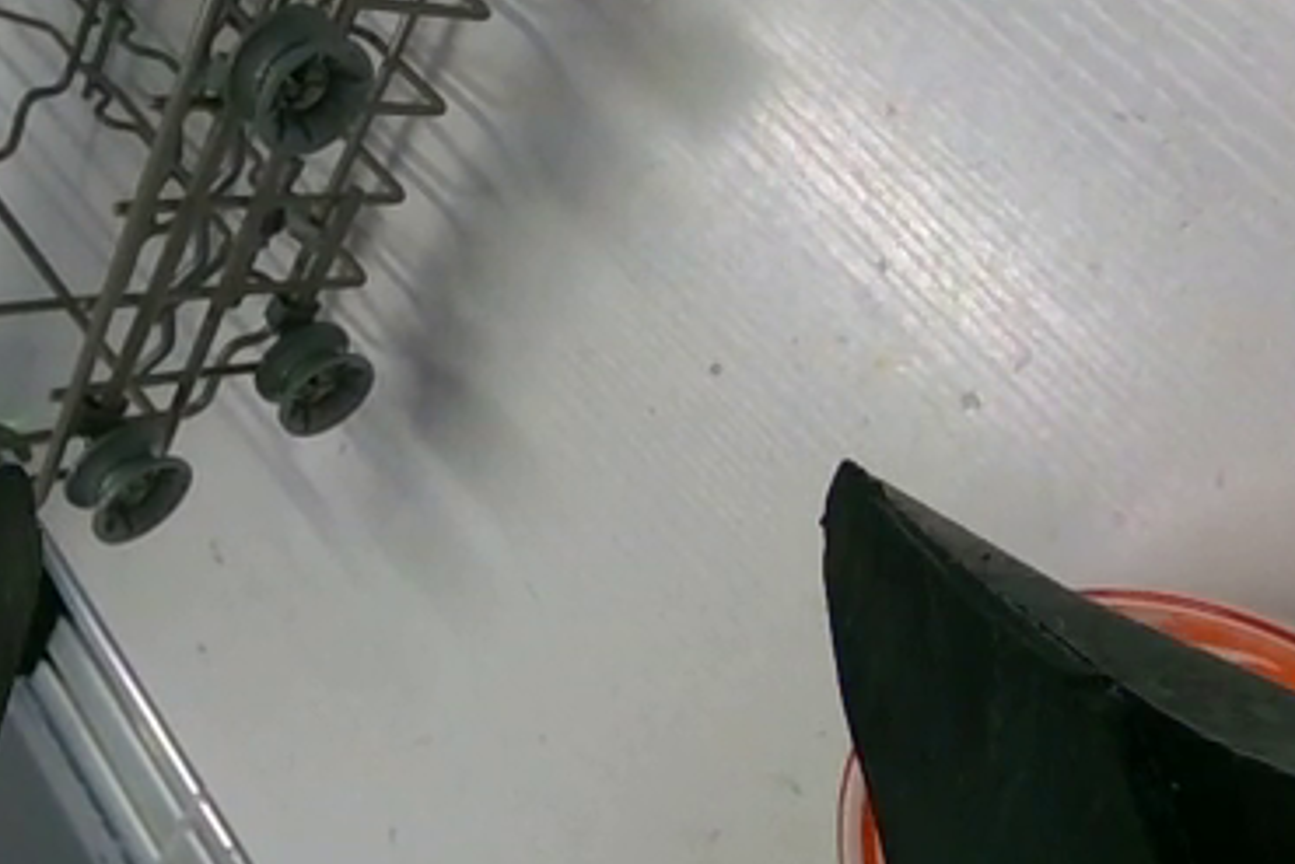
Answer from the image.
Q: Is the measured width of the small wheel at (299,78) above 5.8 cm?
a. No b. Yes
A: a
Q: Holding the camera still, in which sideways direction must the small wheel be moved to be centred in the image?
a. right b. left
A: a
